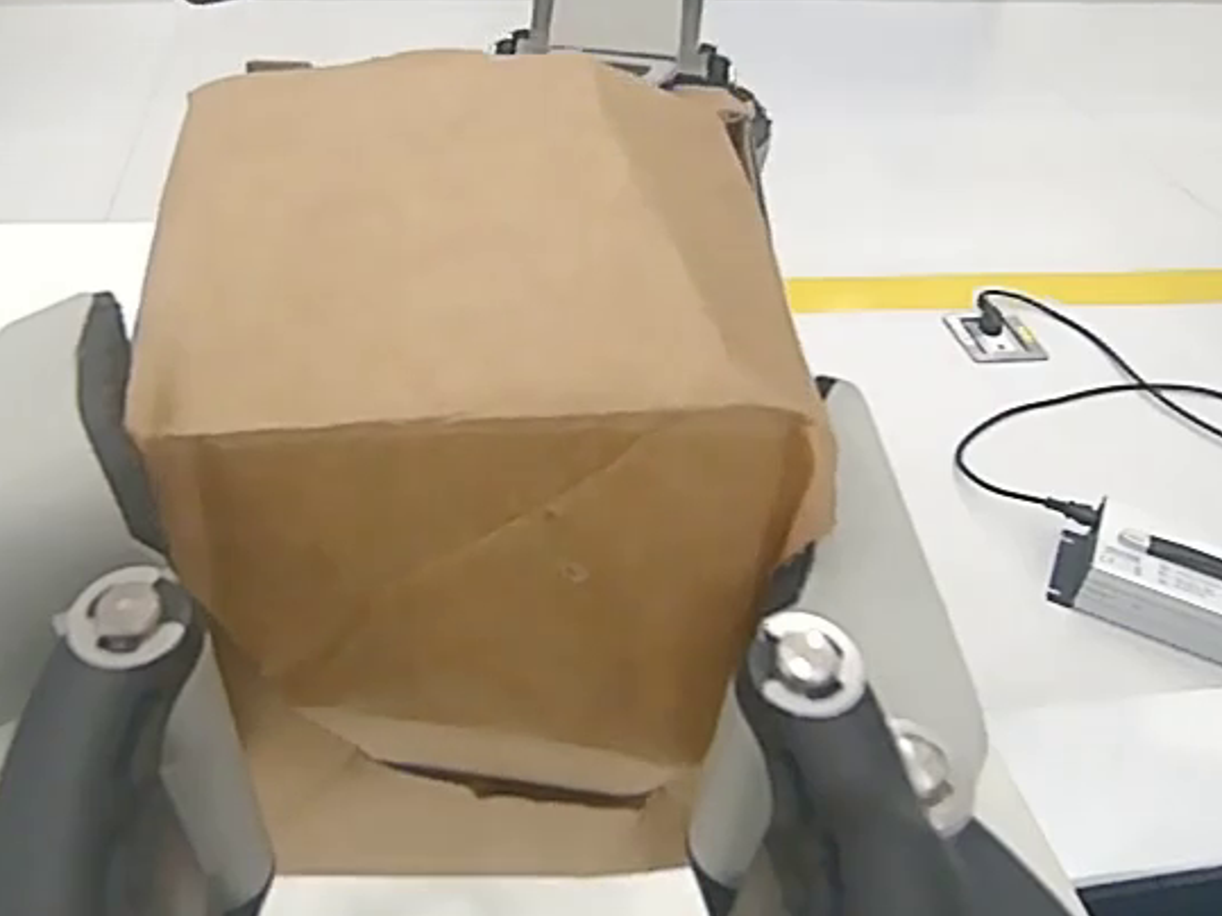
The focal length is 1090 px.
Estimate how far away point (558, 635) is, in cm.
10.7
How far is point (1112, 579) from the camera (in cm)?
117.1
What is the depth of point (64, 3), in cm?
268.3
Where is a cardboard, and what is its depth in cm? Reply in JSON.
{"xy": [472, 409], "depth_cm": 9.8}
